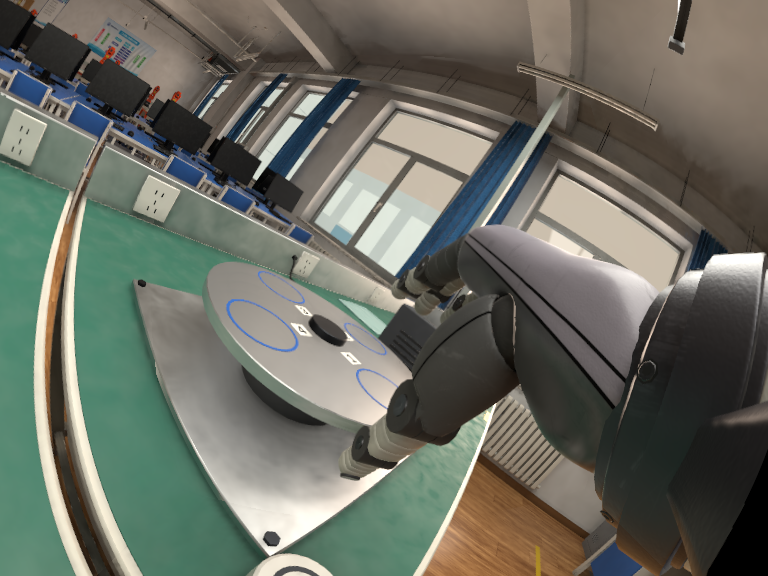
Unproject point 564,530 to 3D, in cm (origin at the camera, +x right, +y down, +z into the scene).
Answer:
(171.9, 231.0, 178.0)

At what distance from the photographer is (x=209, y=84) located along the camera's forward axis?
7.937 metres

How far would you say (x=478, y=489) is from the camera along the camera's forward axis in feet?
6.286

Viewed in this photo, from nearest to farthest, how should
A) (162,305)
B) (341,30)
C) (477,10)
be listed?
(162,305), (477,10), (341,30)

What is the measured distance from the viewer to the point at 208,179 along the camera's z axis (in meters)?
2.081

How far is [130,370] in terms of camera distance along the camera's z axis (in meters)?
0.187

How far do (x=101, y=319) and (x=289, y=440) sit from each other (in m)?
0.227

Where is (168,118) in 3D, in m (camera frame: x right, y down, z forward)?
(-1.818, -1.430, 1.752)

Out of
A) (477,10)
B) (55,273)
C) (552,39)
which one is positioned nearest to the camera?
(55,273)

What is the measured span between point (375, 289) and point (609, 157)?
2.909 meters

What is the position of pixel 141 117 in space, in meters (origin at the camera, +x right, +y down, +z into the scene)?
(-4.037, -2.839, 3.187)

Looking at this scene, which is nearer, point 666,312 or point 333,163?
point 666,312

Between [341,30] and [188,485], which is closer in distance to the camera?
[188,485]

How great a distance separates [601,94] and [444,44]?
93.24 inches

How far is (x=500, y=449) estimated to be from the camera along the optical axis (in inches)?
90.70

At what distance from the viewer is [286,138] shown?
5.868 metres

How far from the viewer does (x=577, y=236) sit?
265.5 cm

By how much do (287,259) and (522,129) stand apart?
3.101 metres

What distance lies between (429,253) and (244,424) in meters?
2.749

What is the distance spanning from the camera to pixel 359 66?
4.413 metres

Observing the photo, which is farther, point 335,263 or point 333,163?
point 333,163

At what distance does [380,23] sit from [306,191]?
2.784 m

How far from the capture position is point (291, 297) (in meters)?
0.376
